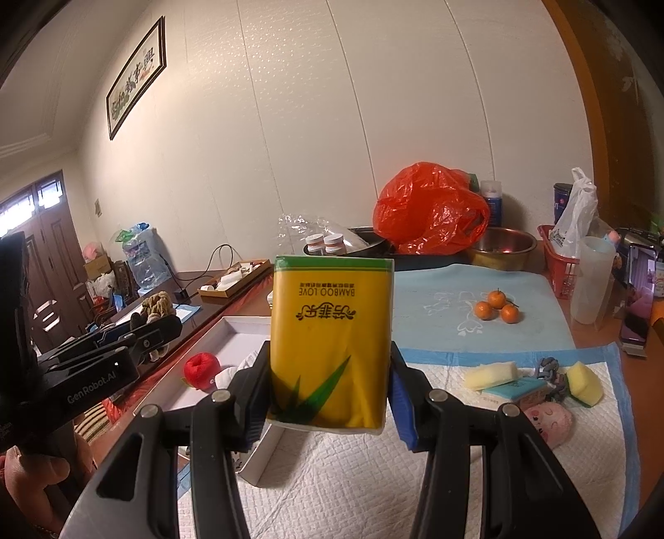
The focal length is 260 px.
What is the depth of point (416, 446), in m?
0.062
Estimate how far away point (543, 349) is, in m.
0.284
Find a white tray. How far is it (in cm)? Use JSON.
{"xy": [233, 337], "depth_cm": 52.1}
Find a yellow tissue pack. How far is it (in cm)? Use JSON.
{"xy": [330, 336], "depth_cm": 9.8}
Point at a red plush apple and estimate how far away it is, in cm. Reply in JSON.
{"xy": [201, 367], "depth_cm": 37.1}
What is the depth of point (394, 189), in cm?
58.6
